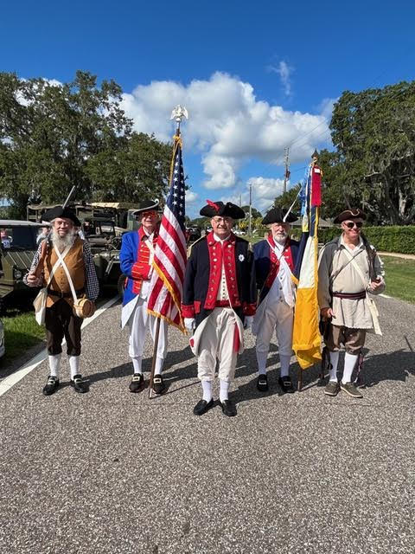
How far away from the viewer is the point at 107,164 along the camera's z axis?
36188mm

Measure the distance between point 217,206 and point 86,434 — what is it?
2.37 m

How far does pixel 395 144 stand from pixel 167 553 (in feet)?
120

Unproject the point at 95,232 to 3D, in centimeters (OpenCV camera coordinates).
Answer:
(-436, -174, 1534)

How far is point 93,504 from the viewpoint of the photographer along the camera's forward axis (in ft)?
8.34

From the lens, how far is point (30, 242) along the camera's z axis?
9602 millimetres

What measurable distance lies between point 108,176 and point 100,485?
35679mm

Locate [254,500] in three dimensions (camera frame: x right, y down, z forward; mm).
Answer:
(313, 1484, 2613)

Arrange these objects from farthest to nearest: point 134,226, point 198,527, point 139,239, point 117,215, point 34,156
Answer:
point 34,156
point 117,215
point 134,226
point 139,239
point 198,527

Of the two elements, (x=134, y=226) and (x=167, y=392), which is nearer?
(x=167, y=392)

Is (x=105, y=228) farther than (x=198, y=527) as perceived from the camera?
Yes

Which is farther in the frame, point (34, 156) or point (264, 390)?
point (34, 156)

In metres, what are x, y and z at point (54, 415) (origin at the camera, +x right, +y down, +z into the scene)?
(-1.45, 1.31, 3.73)

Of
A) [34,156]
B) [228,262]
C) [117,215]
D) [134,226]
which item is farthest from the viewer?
[34,156]

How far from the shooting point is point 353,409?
4031mm

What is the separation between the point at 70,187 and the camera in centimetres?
3669

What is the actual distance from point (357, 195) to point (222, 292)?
37.2 meters

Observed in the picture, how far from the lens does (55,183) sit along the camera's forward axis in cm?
3450

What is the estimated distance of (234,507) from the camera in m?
2.55

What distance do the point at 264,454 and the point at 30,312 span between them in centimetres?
667

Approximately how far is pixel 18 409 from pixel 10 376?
104 cm

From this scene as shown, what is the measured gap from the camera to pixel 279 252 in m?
4.44

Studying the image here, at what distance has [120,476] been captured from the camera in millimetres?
2836
